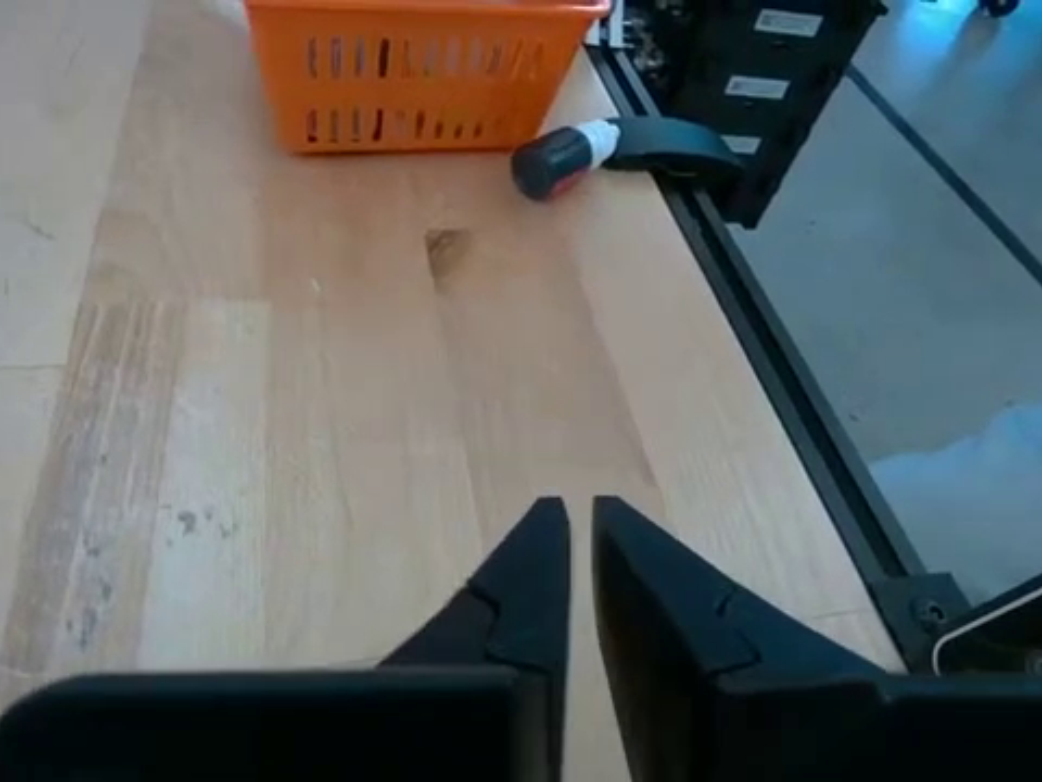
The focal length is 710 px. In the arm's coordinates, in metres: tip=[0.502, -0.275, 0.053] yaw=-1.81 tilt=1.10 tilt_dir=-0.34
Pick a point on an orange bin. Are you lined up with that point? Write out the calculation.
Orange bin: pixel (396, 74)
Spot straight below the gripper: (510, 651)
Error right in the picture ≈ -0.045 m
Error up in the picture ≈ 0.160 m
Picture right, in the arm's axes = (cos(yaw), sin(yaw)) = (cos(-1.81), sin(-1.81)) = (-0.237, -0.972)
Picture up, in the arm's axes = (-sin(yaw), cos(yaw)) = (0.972, -0.237)
Move = error right * picture right + error up * picture up = -0.045 * (-0.237, -0.972) + 0.160 * (0.972, -0.237) = (0.166, 0.006) m
Goal = tip + move = (0.502, -0.275) + (0.166, 0.006) = (0.668, -0.269) m
Length of the move = sqrt(0.166^2 + 0.006^2) = 0.166 m
Lined up (within 0.02 m)? 0.166 >= 0.02, so no
